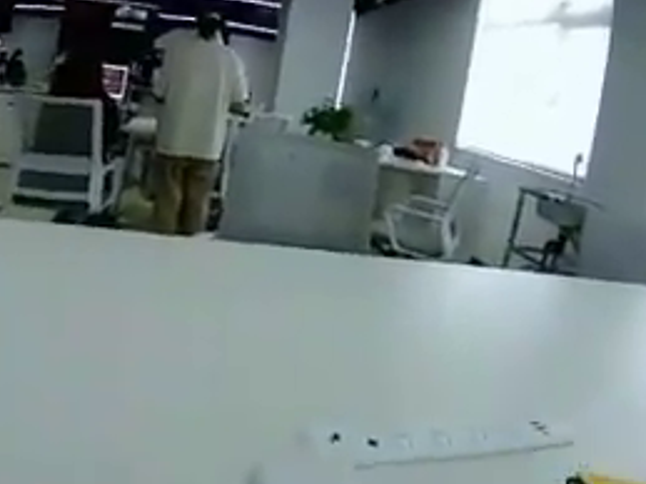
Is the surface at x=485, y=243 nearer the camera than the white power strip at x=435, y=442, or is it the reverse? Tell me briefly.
Looks like the white power strip at x=435, y=442.
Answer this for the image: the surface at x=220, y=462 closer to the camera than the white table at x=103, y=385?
Yep
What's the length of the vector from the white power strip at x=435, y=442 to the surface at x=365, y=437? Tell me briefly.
Looks like 0.07 m.
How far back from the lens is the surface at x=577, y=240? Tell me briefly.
2.97 m, roughly.
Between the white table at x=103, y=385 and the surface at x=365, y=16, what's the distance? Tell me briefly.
Best guess: 6.63 m.
